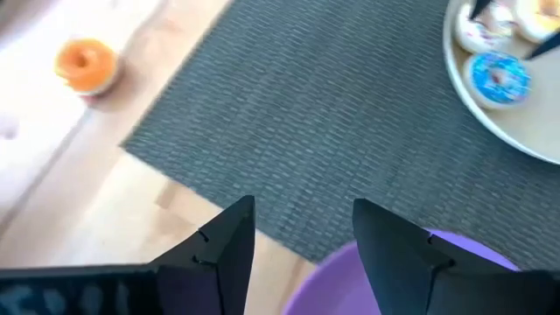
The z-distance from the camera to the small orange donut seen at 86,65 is 22.9 centimetres.
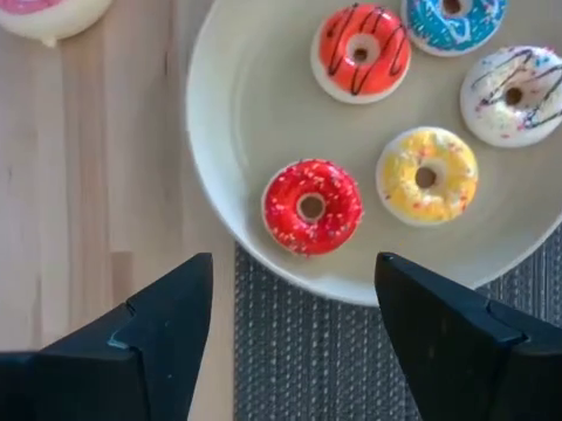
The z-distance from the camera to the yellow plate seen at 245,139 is 20.6 centimetres.
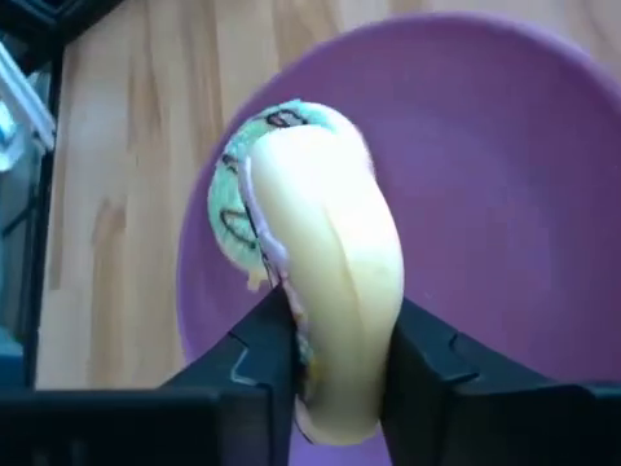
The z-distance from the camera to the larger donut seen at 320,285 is 7.8 centimetres.
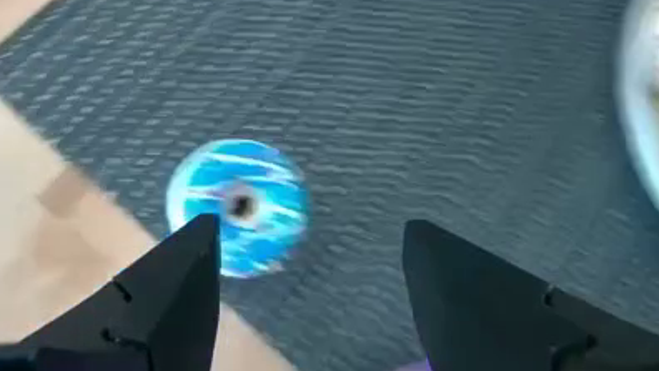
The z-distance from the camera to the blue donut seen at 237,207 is 19.7 centimetres.
